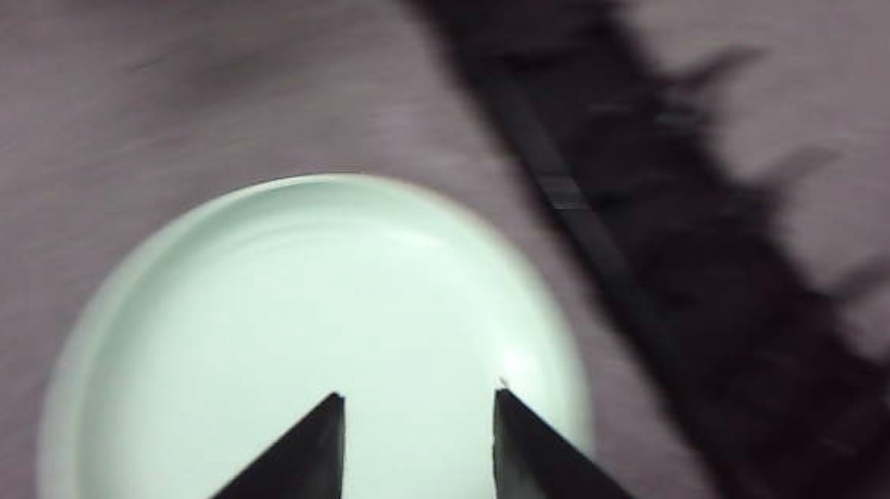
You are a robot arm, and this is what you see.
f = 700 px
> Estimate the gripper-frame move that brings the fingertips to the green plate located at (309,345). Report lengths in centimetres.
left by 4.8; down by 8.1; forward by 17.1
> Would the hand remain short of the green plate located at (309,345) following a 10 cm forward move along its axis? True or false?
true
